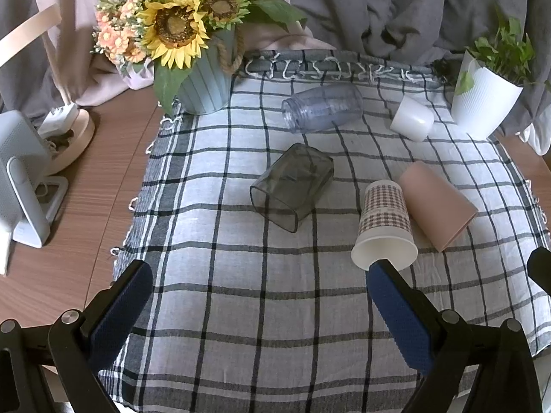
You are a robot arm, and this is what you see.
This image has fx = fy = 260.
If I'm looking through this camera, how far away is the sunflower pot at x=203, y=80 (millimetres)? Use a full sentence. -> In camera coordinates, the sunflower pot at x=203, y=80 has a depth of 395 mm.
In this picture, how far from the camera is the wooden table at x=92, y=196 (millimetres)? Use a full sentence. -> Relative to the camera, the wooden table at x=92, y=196 sits at a depth of 372 mm.
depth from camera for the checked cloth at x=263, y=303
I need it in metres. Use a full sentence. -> The checked cloth at x=263, y=303 has a depth from the camera of 0.265 m.
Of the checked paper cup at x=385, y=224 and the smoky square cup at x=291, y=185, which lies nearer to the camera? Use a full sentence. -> Of the checked paper cup at x=385, y=224 and the smoky square cup at x=291, y=185, the lower depth value goes to the checked paper cup.
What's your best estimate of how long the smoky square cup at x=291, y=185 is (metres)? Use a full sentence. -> The overall length of the smoky square cup at x=291, y=185 works out to 0.109 m.
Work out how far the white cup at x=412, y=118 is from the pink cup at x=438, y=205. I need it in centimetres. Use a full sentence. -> Measured in 3D, the distance from the white cup at x=412, y=118 to the pink cup at x=438, y=205 is 17.1 cm.
